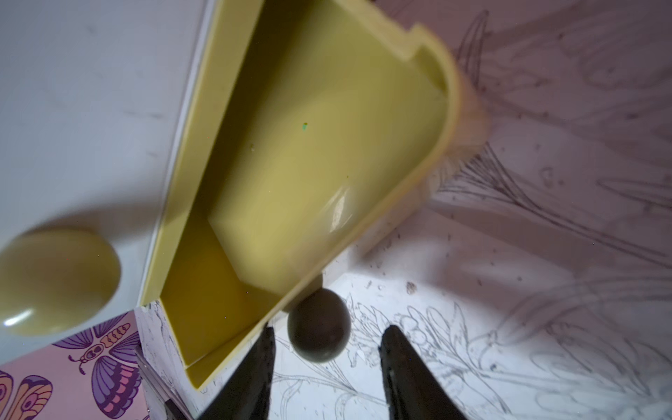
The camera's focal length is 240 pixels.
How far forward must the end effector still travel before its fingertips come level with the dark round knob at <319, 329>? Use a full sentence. Counting only the direction the gripper points, the dark round knob at <319, 329> is ahead of the jaw tips by 0.007 metres.
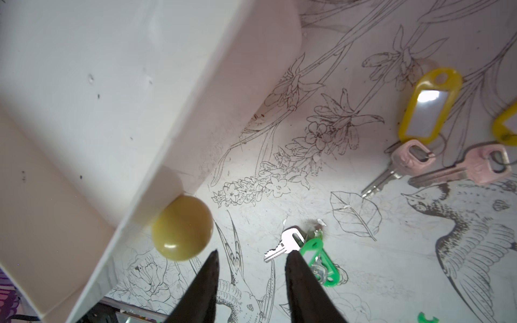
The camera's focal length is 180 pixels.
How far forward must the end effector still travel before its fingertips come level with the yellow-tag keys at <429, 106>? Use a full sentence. Counting only the direction the gripper points, the yellow-tag keys at <429, 106> is ahead of the jaw tips by 0.057 metres.
